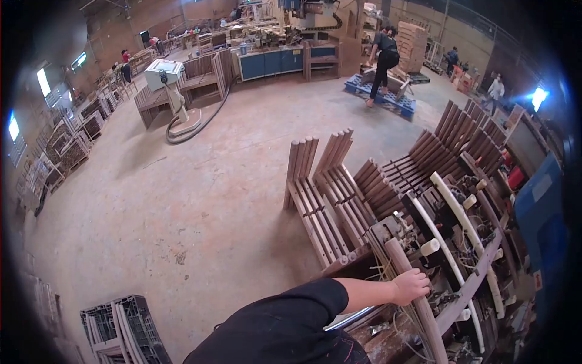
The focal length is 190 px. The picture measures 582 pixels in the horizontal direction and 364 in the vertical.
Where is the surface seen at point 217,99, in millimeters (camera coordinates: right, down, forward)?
(-1257, -1412, 2775)

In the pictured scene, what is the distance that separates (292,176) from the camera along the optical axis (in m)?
1.158

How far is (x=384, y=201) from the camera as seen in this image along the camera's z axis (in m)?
1.000

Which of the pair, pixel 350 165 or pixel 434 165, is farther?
pixel 350 165

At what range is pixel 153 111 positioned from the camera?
2.217m

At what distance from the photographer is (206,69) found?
2.361 m

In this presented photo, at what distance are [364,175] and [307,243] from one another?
0.663 m

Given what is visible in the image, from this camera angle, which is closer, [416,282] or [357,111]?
[416,282]

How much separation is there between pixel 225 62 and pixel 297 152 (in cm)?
255.7

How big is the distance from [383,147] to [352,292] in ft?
6.268

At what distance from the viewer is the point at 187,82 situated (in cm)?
219.8

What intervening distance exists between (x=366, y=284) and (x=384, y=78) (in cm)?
299.2

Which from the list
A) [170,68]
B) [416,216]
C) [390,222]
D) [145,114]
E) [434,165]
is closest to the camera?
[416,216]

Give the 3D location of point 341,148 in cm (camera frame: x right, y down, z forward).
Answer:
(31.4, -21.4, 112.9)

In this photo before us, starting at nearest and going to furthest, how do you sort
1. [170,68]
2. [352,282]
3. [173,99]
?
1. [352,282]
2. [170,68]
3. [173,99]

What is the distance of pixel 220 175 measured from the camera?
5.540ft

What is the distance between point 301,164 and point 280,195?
548mm

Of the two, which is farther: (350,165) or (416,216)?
(350,165)

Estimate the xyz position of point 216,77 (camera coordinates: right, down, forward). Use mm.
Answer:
(-1092, -1532, 2259)

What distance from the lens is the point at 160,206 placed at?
1.459 meters

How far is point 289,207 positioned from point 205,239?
2.433 ft

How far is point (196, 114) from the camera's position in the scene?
7.070ft

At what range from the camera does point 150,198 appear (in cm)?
149.2
